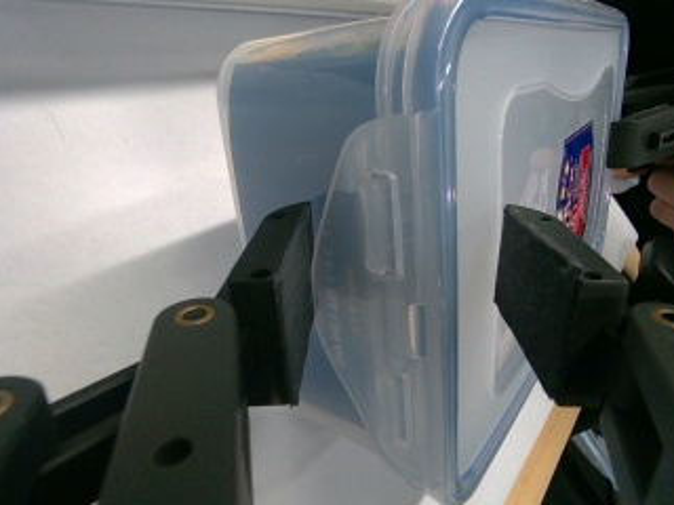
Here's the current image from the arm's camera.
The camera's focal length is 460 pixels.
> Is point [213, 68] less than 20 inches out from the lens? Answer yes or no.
Yes
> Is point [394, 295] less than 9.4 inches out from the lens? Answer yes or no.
Yes
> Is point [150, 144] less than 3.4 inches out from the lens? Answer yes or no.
No
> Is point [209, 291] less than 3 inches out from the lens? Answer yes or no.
No
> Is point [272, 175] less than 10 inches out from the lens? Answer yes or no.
Yes
